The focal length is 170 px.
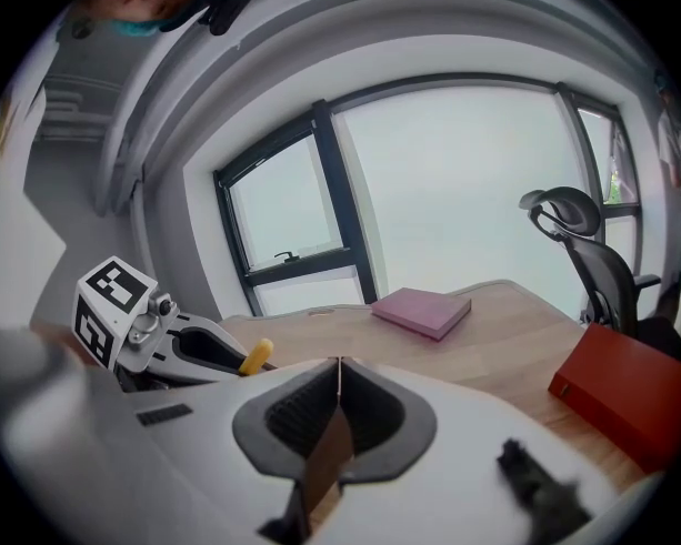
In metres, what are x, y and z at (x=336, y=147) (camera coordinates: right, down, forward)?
(-0.023, -0.647, 0.749)

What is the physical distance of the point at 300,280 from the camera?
110.1cm

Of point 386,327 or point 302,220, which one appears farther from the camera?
point 302,220

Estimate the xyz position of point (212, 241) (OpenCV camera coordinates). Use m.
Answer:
(-0.885, -0.220, 0.992)

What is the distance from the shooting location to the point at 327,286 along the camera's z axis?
3.452 ft

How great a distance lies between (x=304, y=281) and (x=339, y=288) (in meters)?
0.24

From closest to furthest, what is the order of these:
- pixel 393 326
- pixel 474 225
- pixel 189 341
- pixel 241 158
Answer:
pixel 189 341 < pixel 393 326 < pixel 474 225 < pixel 241 158

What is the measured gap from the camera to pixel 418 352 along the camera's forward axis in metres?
0.30

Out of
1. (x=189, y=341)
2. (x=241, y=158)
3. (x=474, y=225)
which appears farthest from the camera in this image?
(x=241, y=158)

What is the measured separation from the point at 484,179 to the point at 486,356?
3.028 ft

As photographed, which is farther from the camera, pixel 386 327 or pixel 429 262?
pixel 429 262

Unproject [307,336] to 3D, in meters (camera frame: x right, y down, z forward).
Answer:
(-0.100, 0.194, 0.479)

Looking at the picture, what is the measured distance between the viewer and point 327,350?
39.1 cm

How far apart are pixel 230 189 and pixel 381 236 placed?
45.75 inches

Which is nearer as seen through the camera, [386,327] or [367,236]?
[386,327]

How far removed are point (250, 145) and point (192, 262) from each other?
88.7 cm

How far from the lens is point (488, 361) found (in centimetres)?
20.9

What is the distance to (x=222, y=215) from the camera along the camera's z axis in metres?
1.07

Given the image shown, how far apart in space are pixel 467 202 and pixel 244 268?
1.49 meters

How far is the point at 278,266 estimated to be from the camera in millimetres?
1096

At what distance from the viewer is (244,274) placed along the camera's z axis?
1175 mm

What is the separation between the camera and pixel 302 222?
101.3 cm

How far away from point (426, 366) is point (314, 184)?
3.301ft
